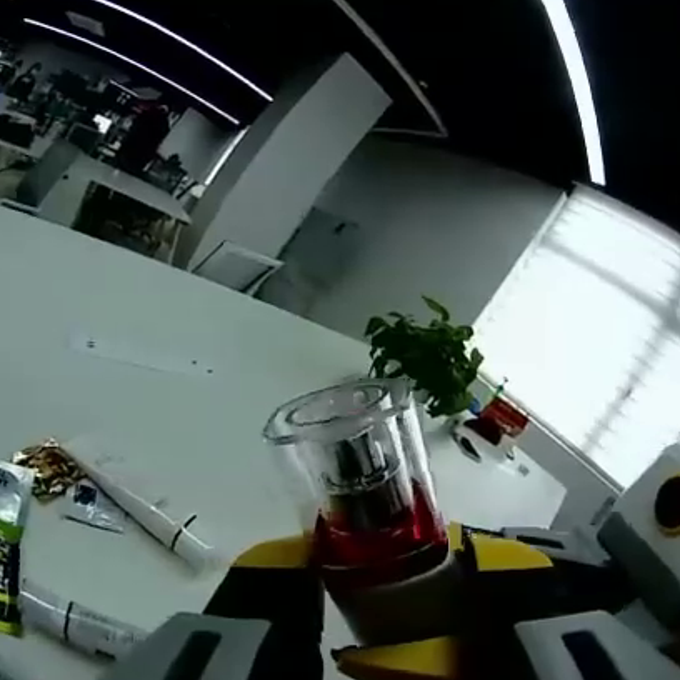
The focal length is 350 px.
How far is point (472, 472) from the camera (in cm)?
99.0
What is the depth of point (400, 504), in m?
0.087
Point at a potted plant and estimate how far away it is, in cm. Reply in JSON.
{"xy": [429, 354], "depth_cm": 98.3}
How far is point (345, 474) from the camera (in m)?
0.084
